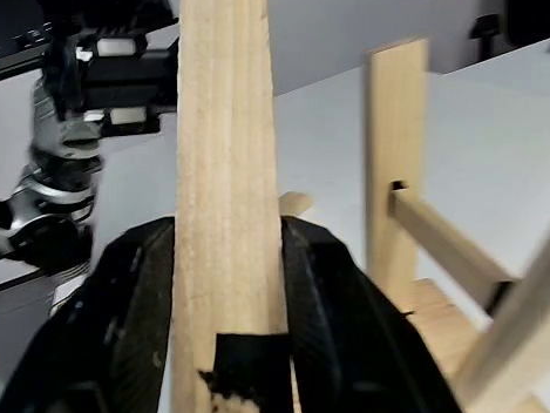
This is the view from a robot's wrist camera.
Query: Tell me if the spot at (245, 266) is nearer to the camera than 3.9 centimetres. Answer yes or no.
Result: No
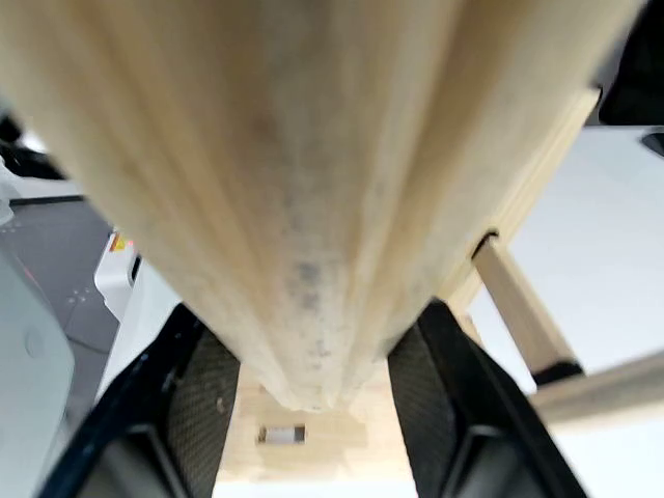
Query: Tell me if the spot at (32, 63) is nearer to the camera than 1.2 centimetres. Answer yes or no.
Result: No
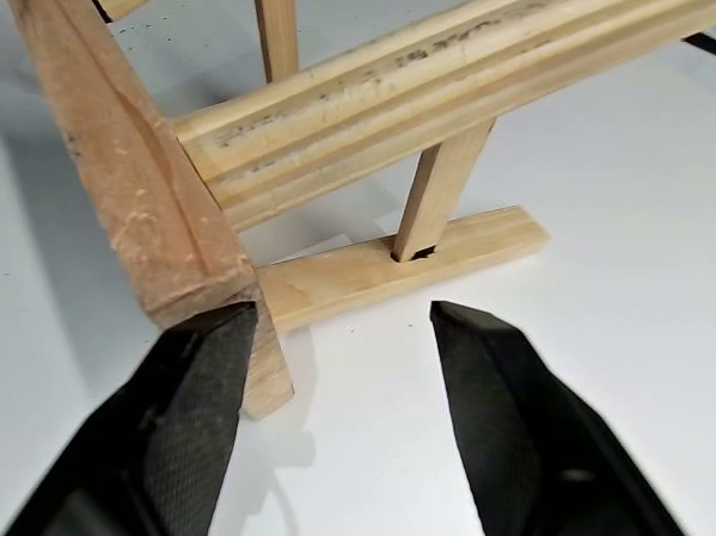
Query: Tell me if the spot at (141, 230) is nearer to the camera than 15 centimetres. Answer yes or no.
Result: Yes
